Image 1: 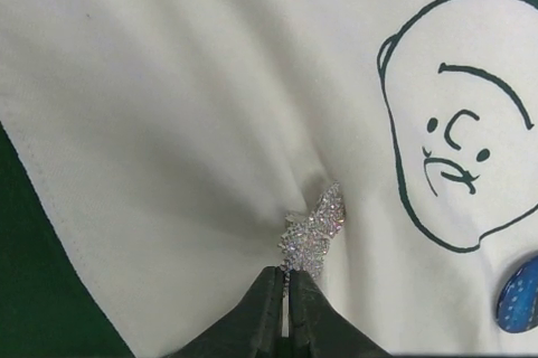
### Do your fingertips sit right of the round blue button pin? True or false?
false

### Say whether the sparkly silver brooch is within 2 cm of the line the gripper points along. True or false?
true

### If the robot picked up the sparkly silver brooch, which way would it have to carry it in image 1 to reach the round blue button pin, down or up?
down

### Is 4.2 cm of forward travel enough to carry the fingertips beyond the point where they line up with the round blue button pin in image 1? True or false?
true

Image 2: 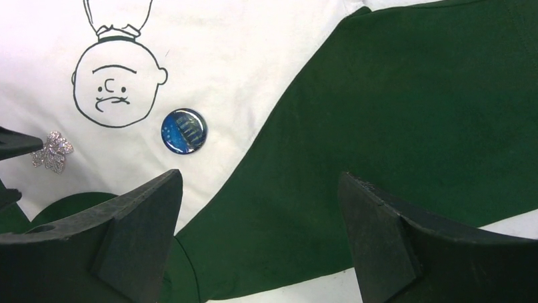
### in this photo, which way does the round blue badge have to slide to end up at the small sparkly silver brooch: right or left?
left

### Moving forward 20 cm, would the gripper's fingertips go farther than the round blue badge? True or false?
true

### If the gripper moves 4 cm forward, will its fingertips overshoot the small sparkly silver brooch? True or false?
false

